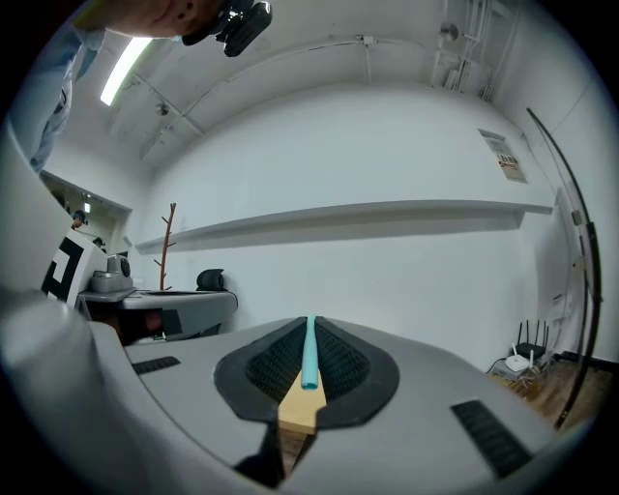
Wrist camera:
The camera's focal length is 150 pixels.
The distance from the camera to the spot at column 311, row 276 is 91 centimeters.
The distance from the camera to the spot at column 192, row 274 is 119 centimeters.
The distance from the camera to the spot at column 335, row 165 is 87 centimeters.
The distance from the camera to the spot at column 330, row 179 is 85 centimeters.
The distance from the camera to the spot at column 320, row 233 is 95 centimeters.
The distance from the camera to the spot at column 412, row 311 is 71 centimeters.
